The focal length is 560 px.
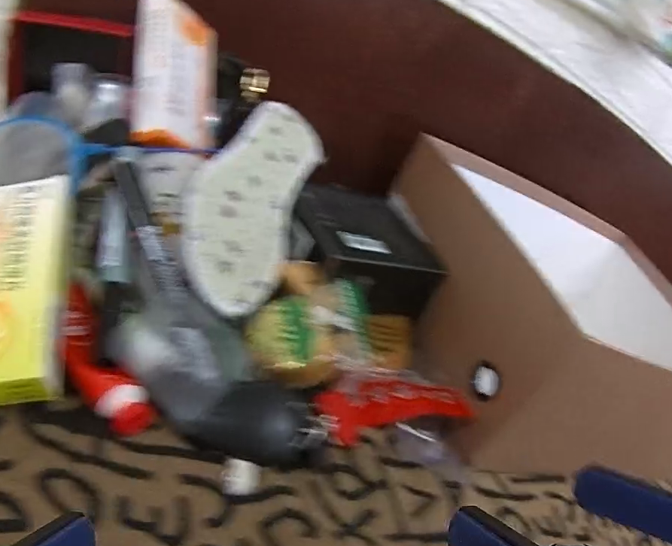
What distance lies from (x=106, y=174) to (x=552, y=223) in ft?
1.483

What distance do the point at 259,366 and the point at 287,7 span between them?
317 millimetres

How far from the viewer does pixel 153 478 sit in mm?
225

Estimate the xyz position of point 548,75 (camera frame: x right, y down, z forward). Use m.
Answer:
(0.218, -0.208, 0.523)

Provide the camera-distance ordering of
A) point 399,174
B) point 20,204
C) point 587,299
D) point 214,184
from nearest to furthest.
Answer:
point 20,204 → point 214,184 → point 399,174 → point 587,299

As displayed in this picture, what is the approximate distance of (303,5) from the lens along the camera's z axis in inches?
17.40

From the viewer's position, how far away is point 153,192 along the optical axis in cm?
31.7

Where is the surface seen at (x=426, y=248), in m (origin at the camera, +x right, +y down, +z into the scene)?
(0.068, -0.019, 0.420)

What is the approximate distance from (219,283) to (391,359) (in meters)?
0.127

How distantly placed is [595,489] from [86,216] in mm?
288

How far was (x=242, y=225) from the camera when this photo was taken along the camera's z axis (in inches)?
13.33

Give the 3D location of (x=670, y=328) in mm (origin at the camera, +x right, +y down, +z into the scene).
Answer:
(359, 41, 523)

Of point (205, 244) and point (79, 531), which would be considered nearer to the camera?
point (79, 531)

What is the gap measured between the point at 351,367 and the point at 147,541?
13.7 centimetres

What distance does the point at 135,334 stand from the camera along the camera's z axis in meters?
0.259

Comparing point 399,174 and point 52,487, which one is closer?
point 52,487

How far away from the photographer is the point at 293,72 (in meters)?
0.471

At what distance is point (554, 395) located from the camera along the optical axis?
30.5 centimetres

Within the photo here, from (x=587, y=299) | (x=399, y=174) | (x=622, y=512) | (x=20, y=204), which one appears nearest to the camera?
(x=622, y=512)

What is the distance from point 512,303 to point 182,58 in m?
0.274

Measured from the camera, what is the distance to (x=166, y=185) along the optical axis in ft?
1.065

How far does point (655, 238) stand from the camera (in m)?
0.673
